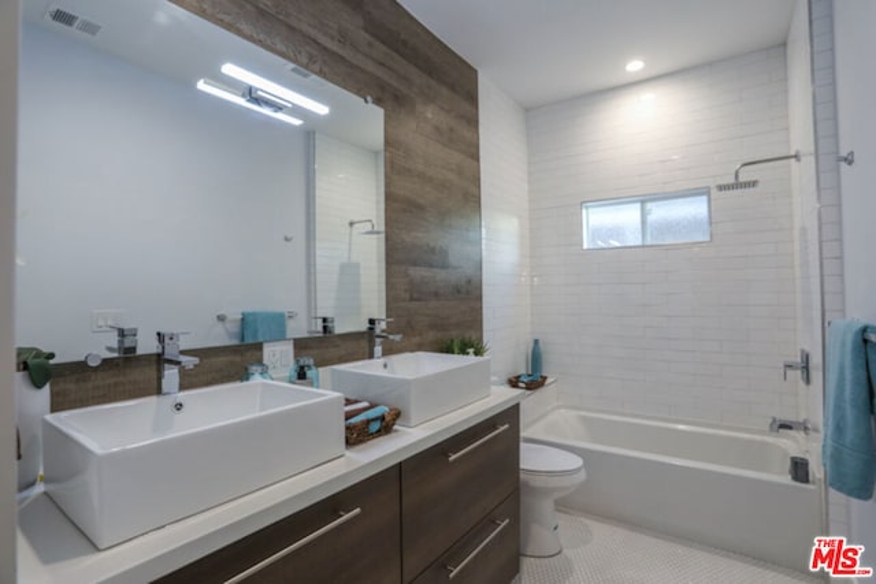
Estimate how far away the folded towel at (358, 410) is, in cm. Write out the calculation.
Edges: (344, 418), (373, 404)
Physical span ≈ 10.1 cm
Span in pixels = sqrt((373 - 344)^2 + (418 - 404)^2) = 32 px
Focal length ≈ 450 px
Depth = focal length * physical span / span in pixels = 450 * 10.1 / 32 = 142.0 cm
